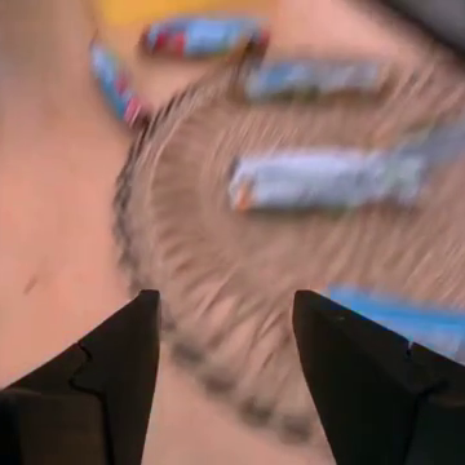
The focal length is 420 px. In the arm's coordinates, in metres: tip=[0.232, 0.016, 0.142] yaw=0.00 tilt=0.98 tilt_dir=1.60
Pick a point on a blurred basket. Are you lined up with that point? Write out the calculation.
Blurred basket: pixel (341, 246)
Where the gripper would land, going straight down: (216, 423)
Error right in the picture ≈ 0.091 m
Error up in the picture ≈ 0.115 m
Picture right, in the arm's axes = (cos(yaw), sin(yaw)) = (cos(0.00), sin(0.00)) = (1.000, 0.000)
Picture up, in the arm's axes = (-sin(yaw), cos(yaw)) = (0.000, 1.000)
Move = error right × picture right + error up × picture up = 0.091 × (1.000, 0.000) + 0.115 × (0.000, 1.000) = (0.091, 0.115) m
New position = tip + move = (0.232, 0.016) + (0.091, 0.115) = (0.323, 0.131) m
Distance to move = √(0.091² + 0.115²) = 0.147 m
Lined up (within 0.02 m)? 0.147 ≥ 0.02, so no
